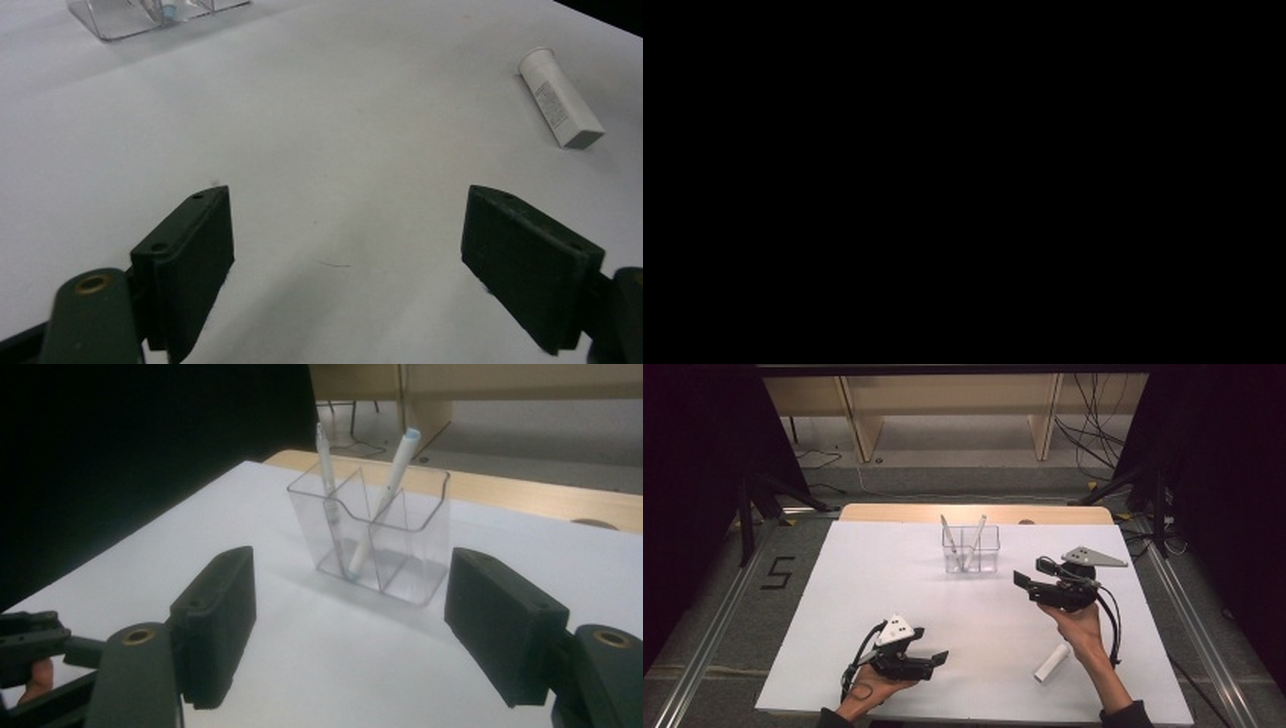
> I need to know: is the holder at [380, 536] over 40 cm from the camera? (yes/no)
No.
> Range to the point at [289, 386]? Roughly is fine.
~141 cm.
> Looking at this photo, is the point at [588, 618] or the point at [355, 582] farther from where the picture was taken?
The point at [355, 582].
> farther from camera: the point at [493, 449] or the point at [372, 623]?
The point at [493, 449].
